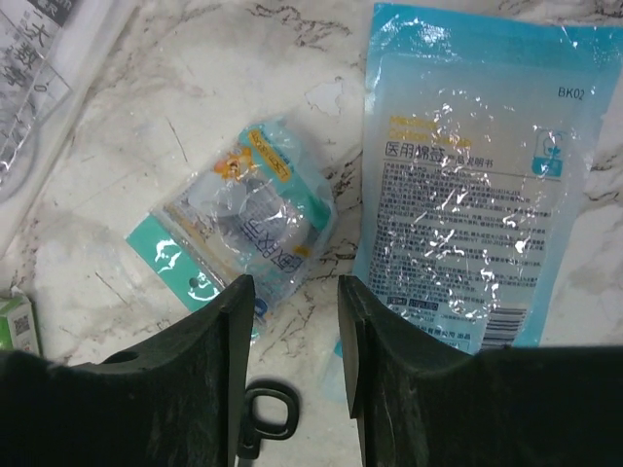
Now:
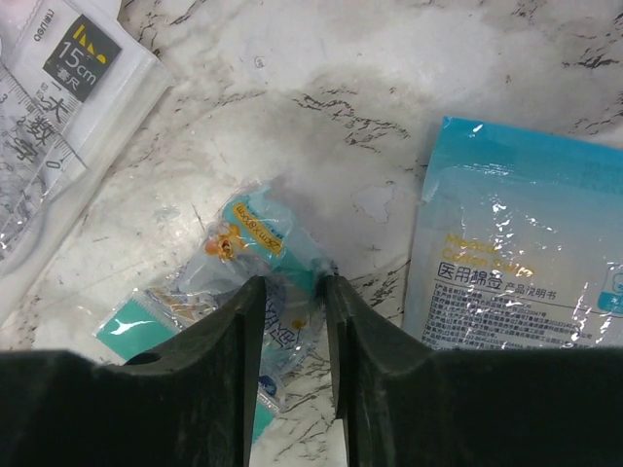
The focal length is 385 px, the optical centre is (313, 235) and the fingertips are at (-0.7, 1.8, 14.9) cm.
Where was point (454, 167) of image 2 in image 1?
[390, 54]
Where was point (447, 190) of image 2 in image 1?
[387, 76]
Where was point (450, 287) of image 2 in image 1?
[396, 163]
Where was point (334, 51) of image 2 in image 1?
out of view
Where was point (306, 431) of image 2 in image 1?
[285, 328]
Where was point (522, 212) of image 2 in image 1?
[454, 88]
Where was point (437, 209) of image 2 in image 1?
[380, 95]
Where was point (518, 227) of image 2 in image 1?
[452, 102]
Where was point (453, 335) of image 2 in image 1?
[404, 209]
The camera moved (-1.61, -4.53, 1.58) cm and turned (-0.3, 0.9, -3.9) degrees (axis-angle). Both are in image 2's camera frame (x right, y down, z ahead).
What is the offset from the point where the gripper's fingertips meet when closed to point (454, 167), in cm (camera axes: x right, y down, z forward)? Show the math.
Match in image 1: (390, 54)
Lens distortion: small
With the camera's turn undone = (390, 54) rotated by (0.3, -0.9, 3.9) degrees = (396, 58)
Shift in y = 58 − 167 = -109 px
Pixels from centre = 58 − 235 = -177 px
Depth = (focal length × move down − pixels from centre × move ahead) / shift = (385 × (-4.53) − (-177) × 1.58) / (-109) = (-1744.05 − (-279.66)) / (-109) = -1464.39 / (-109) = 13.4 cm
Right of the camera = (x − centre x) × depth / focal length = (454 − 313) × 13.4 / 385 = 4.9 cm
Down from the camera = (y − centre y) × depth / focal length = (167 − 235) × 13.4 / 385 = -2.4 cm
From the fingertips = (right, down, depth) − fingertips = (4.9, -2.4, 13.4) − (-0.7, 1.8, 14.9) = (5.6, -4.2, -1.5) cm
Is that point where the fingertips would close? no
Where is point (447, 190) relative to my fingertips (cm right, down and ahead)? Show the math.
Match in image 1: (387, 76)
Lens distortion: small
With the camera's turn undone = (387, 76) rotated by (0.3, -0.9, 3.9) degrees = (392, 79)
Shift in y = 79 − 190 = -111 px
Pixels from centre = 79 − 235 = -156 px
Depth = (focal length × move down − pixels from centre × move ahead) / shift = (385 × (-4.53) − (-156) × 1.58) / (-111) = (-1744.05 − (-246.48)) / (-111) = -1497.57 / (-111) = 13.5 cm
Right of the camera = (x − centre x) × depth / focal length = (447 − 313) × 13.5 / 385 = 4.7 cm
Down from the camera = (y − centre y) × depth / focal length = (190 − 235) × 13.5 / 385 = -1.6 cm
From the fingertips = (right, down, depth) − fingertips = (4.7, -1.6, 13.5) − (-0.7, 1.8, 14.9) = (5.4, -3.4, -1.4) cm
Is that point where the fingertips would close? no
